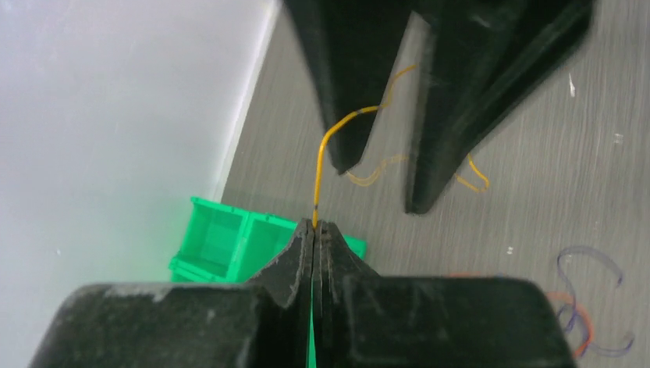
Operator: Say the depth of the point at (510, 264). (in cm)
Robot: I'd estimate 42.5 cm.
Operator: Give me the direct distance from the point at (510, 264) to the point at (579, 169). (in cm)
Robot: Around 14.6 cm.
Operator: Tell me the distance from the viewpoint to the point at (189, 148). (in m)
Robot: Roughly 0.639 m.
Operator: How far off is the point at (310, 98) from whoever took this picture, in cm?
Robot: The point at (310, 98) sits about 63.6 cm away.
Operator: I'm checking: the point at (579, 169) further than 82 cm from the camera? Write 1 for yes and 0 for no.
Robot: 0
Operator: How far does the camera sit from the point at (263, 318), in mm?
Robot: 34 mm, roughly.
